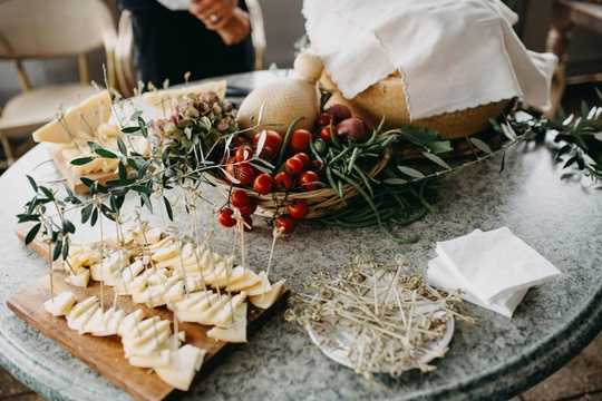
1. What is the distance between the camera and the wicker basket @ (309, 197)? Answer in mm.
1521
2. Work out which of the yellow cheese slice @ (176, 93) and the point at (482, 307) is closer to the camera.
point at (482, 307)
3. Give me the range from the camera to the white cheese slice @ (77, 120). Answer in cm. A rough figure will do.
180
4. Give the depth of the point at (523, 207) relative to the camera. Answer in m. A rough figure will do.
1.65
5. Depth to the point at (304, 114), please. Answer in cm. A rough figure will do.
167
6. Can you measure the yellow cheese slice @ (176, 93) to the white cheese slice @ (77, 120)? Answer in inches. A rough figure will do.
10
